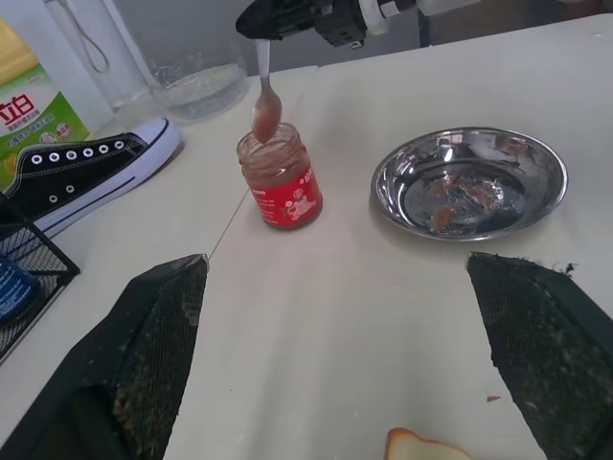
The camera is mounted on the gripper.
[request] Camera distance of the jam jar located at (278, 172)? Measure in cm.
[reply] 30.1 cm.
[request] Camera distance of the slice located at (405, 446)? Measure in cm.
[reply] 18.6 cm.
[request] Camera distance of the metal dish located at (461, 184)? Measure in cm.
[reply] 31.8 cm.
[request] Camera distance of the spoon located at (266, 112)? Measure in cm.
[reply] 28.2 cm.
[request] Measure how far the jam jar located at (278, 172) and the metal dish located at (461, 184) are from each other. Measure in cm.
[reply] 15.4 cm.
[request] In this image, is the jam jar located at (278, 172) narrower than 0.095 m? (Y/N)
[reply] Y.
